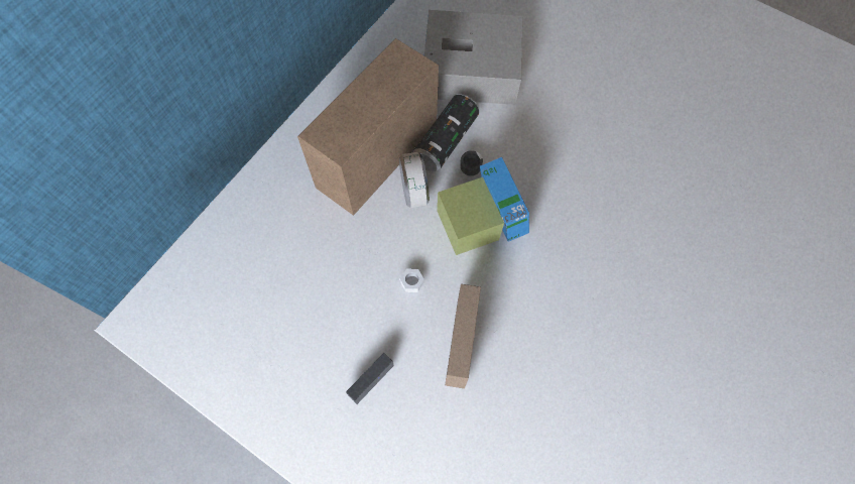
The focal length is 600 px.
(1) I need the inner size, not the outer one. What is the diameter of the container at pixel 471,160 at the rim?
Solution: 28mm
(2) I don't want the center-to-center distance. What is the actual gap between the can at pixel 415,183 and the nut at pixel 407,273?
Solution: 99mm
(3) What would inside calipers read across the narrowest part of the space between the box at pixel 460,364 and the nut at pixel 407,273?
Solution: 59mm
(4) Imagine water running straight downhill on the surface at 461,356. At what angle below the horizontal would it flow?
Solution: 0°
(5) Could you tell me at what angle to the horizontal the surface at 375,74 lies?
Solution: 0°
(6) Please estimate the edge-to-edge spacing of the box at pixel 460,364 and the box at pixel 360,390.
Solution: 78mm
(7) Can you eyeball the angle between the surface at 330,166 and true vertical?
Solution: 0°
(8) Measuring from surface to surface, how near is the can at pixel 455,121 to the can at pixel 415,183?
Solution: 5mm
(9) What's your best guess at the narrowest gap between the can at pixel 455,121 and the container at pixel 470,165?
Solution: 16mm
